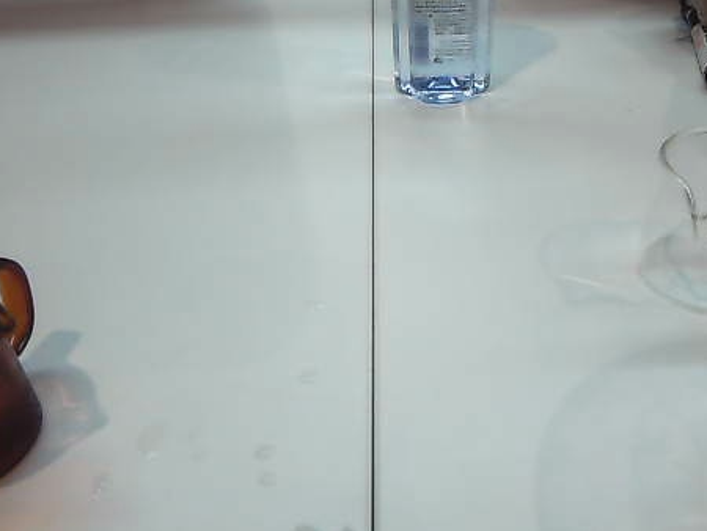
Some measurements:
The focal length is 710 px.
Prompt: Could you estimate how far pixel (616, 223) is from the camera in inches?
Response: about 13.2 inches

Prompt: How far does pixel (489, 91) lie from the point of view of this shot in inches?
Response: about 18.0 inches

Prompt: Figure out whether pixel (315, 380) or pixel (55, 117) is nearer the camera.
Response: pixel (315, 380)

Prompt: How far is pixel (55, 117) to pixel (321, 360) in inches?
Response: about 11.3 inches

Prompt: Let me know whether pixel (338, 495) is farther from the camera than 4 inches.
Response: yes

Prompt: Straight-line distance, pixel (338, 495) to pixel (465, 439) in inches?
Response: about 1.9 inches

Prompt: What is the distance between the camera and pixel (465, 439) in inches?
Response: about 9.6 inches

Prompt: Kindly provide the distance between pixel (616, 223) and pixel (315, 380). [inches]
Response: about 6.6 inches

